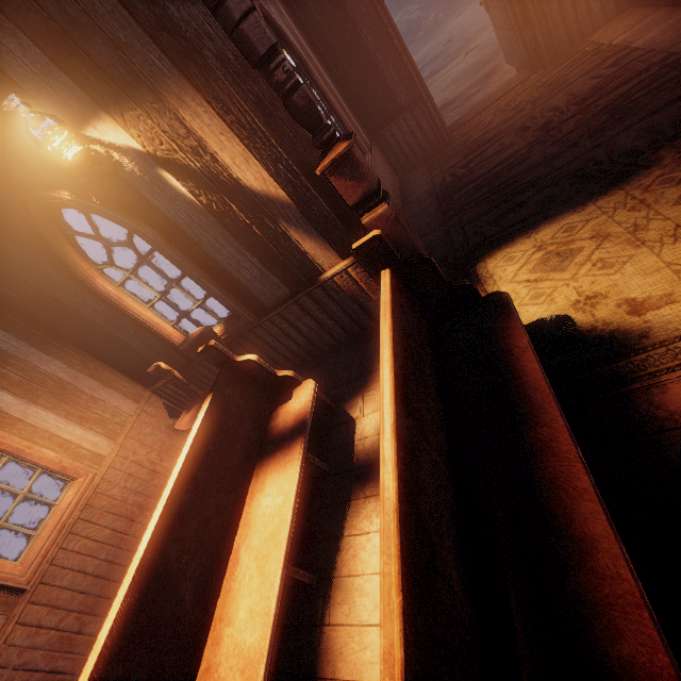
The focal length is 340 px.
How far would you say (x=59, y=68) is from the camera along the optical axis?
2.47m

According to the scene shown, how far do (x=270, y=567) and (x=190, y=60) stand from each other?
340 centimetres

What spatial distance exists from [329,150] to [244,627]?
3.28 metres

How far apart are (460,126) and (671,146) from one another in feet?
13.0

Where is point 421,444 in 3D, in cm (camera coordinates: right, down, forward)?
(35, 45, 147)

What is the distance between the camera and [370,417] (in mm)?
3043

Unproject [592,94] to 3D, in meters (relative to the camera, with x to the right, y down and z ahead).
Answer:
(2.90, -2.84, 3.92)

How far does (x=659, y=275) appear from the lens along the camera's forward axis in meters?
2.14

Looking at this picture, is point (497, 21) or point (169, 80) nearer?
point (169, 80)

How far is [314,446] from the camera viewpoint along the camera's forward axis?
3.29m

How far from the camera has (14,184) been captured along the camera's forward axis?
10.2 feet

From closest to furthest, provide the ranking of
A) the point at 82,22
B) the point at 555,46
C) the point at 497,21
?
the point at 82,22 < the point at 555,46 < the point at 497,21

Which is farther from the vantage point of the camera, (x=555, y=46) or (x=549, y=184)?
(x=555, y=46)

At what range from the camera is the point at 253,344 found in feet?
13.9

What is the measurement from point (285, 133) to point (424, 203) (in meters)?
2.76

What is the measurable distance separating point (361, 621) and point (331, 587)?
0.31m

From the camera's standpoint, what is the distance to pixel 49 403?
415 centimetres

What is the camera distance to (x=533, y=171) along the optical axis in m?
3.71

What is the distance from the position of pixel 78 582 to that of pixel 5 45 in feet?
16.1

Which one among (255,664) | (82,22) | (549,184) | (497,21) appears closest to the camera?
(255,664)

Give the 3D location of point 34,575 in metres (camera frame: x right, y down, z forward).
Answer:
(-3.07, 2.36, 3.42)

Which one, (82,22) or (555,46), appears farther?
(555,46)

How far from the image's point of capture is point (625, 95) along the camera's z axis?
3.52m
